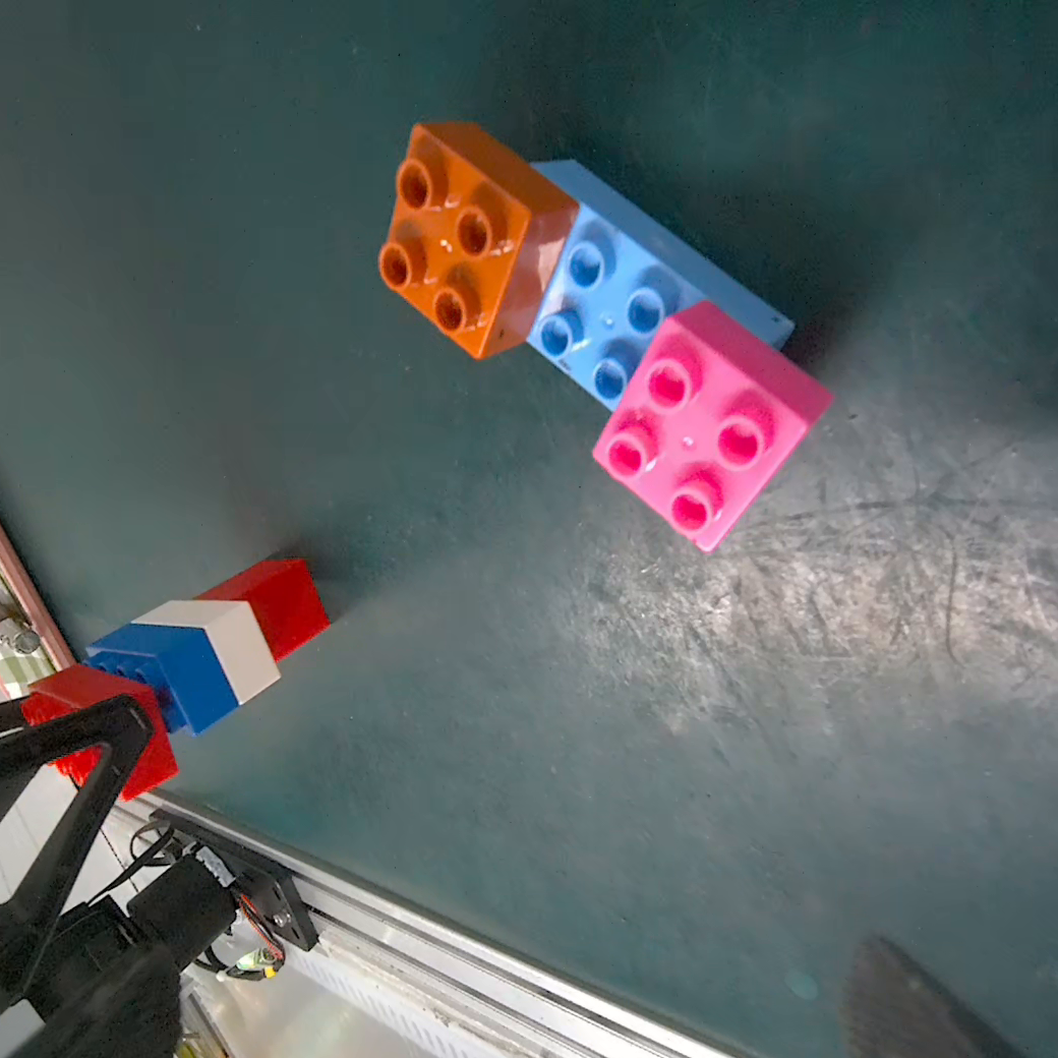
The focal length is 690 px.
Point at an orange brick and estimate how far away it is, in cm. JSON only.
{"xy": [482, 218], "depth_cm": 13.4}
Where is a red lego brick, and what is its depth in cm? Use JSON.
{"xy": [279, 587], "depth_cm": 28.6}
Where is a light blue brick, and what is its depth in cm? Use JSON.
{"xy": [632, 273], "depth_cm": 14.5}
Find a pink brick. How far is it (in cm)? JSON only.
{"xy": [719, 409], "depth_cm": 12.7}
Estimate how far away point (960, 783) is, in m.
0.169
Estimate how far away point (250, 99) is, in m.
0.211
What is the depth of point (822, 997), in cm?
22.5
